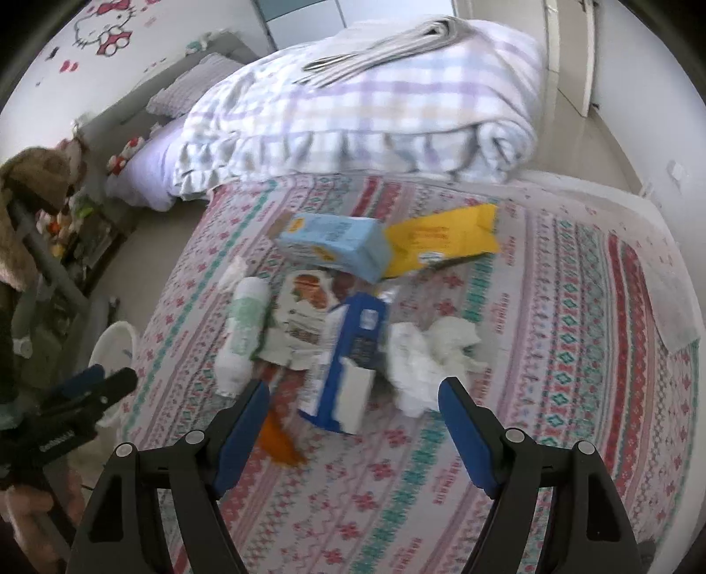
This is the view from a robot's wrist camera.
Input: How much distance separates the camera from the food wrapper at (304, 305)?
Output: That's 24.8 cm.
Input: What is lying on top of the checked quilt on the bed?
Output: A folded greyish striped cloth
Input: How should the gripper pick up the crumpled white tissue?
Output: Pinch it gently so it doesn't tear
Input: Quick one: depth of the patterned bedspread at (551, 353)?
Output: The patterned bedspread at (551, 353) sits about 17.8 cm away.
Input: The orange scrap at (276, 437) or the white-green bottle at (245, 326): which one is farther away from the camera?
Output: The white-green bottle, I'd say.
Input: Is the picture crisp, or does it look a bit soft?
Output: It looks a bit soft and hazy, with fine details and small print blurred.
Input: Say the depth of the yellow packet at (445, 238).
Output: Close to 22.4 cm.
